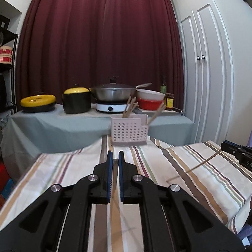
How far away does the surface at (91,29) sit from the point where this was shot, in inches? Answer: Roughly 34.1 in.
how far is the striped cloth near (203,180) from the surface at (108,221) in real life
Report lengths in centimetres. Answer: About 34.6 cm, straight-line.
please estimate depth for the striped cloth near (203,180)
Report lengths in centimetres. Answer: 33.6 cm.
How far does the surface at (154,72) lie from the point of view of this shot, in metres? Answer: Around 1.156 m.
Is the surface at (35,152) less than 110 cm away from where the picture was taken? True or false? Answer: true
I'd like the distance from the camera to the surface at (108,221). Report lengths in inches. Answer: Estimated at 8.5 in.
